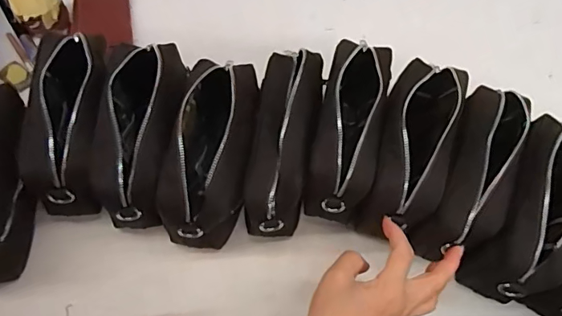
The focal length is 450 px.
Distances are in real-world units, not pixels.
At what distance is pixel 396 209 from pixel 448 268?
71 millimetres

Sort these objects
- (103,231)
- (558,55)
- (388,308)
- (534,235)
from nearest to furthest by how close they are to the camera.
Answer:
(388,308) < (534,235) < (103,231) < (558,55)

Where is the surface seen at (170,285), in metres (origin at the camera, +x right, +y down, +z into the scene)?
(-0.117, 0.135, 0.486)

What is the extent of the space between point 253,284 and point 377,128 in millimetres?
212

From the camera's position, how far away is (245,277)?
49.2 centimetres

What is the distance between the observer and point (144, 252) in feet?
1.65

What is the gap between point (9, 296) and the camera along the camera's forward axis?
480 mm

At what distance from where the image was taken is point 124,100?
1.619ft

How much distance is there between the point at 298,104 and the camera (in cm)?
46.2

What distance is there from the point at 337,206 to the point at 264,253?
0.11 meters

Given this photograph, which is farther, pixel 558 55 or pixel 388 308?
pixel 558 55

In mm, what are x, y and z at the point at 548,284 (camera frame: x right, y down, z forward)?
(245, 115, 413)

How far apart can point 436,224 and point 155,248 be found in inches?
11.77

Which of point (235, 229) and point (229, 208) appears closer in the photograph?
point (229, 208)

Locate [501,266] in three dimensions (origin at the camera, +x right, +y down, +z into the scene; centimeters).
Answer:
(20.6, 10.1, 42.3)

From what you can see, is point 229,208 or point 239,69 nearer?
point 229,208

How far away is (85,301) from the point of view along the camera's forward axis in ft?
1.56

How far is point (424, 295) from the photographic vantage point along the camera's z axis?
1.312 ft

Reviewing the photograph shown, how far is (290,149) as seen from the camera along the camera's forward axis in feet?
1.46

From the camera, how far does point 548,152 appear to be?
0.44 m

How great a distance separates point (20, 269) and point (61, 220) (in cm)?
6.2

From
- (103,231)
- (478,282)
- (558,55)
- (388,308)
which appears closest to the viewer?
(388,308)

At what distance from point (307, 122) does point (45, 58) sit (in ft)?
0.93
